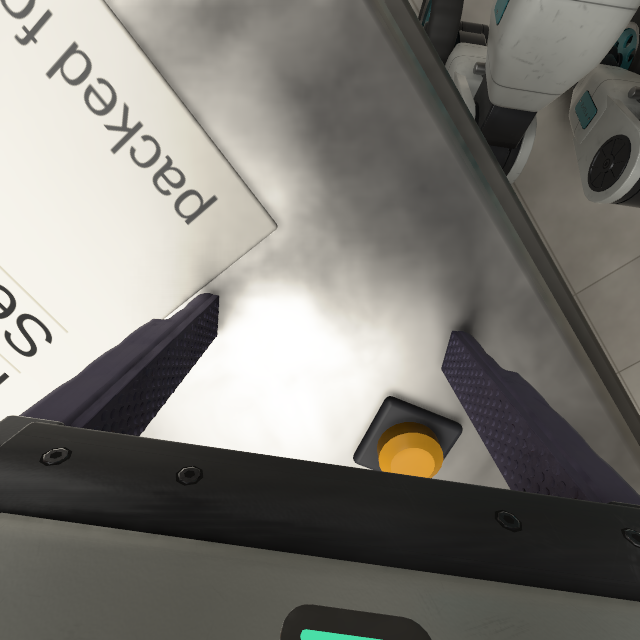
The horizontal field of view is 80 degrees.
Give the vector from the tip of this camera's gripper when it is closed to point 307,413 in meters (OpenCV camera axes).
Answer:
(-0.014, 0.049, 0.018)

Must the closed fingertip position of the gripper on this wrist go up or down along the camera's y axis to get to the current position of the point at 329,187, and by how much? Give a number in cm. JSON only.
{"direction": "up", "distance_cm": 7.1}

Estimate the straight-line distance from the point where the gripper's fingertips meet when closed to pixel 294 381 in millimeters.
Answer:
38

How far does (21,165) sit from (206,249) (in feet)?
0.31

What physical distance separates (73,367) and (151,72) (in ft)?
0.52

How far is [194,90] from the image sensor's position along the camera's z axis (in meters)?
0.17

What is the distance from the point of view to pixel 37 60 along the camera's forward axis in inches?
6.51

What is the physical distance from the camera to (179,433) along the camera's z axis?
0.23 metres

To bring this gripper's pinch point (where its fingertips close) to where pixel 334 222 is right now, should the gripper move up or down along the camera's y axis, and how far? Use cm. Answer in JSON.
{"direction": "up", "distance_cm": 5.5}

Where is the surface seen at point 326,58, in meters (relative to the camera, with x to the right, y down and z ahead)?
(0.003, -0.113, 0.165)

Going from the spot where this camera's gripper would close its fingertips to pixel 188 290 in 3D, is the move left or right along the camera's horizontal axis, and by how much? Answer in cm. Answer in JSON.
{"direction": "left", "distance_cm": 7.6}

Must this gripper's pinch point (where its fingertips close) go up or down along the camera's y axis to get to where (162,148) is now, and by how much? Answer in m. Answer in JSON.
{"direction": "up", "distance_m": 0.086}

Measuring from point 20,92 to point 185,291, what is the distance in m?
0.11

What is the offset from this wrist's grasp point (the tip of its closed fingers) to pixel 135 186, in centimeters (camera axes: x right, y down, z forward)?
(-9.5, -7.1, -2.6)

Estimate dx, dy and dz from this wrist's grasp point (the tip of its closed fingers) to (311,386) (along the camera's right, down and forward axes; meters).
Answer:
(-0.012, 0.031, 0.012)

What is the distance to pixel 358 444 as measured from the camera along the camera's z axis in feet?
0.76

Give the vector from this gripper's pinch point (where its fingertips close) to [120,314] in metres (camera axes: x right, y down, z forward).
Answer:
(-0.114, -0.010, -0.003)

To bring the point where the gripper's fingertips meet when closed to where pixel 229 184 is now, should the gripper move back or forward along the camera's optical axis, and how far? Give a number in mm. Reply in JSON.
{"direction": "back", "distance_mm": 28}

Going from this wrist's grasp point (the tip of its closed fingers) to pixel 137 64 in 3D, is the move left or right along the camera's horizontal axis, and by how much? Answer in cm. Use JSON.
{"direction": "left", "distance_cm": 8.6}

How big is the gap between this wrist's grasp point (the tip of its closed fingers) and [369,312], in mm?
23
